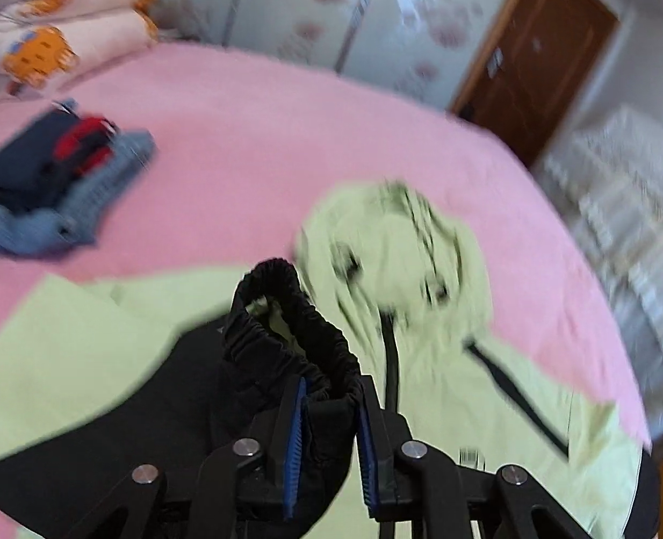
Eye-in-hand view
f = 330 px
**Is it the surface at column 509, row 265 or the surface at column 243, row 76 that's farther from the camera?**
The surface at column 243, row 76

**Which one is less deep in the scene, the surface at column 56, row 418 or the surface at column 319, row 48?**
The surface at column 56, row 418

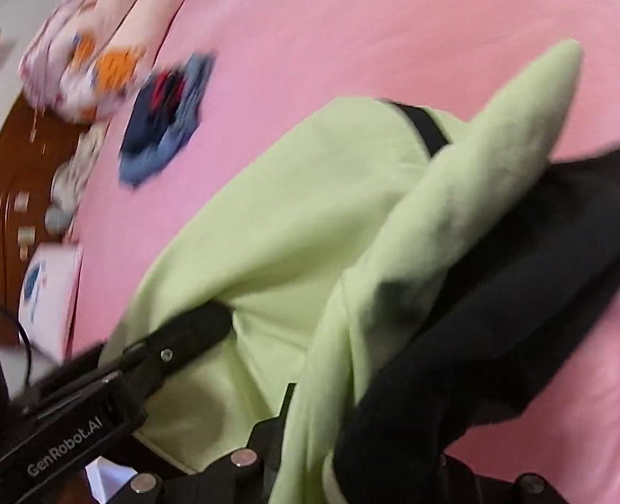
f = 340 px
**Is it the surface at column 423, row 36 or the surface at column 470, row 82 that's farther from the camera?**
The surface at column 423, row 36

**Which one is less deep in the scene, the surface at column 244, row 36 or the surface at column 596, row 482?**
The surface at column 596, row 482

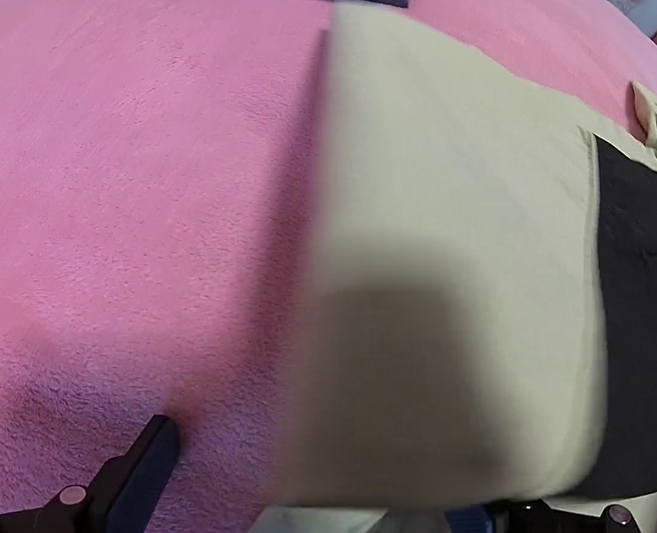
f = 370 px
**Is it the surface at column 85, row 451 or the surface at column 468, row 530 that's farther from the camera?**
The surface at column 85, row 451

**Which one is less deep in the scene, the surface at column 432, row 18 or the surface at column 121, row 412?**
The surface at column 121, row 412

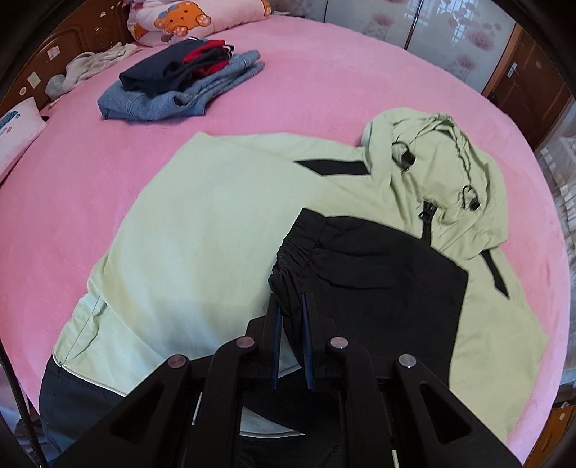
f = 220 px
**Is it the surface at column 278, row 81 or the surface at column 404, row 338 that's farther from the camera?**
The surface at column 278, row 81

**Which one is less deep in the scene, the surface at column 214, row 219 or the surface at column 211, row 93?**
The surface at column 214, row 219

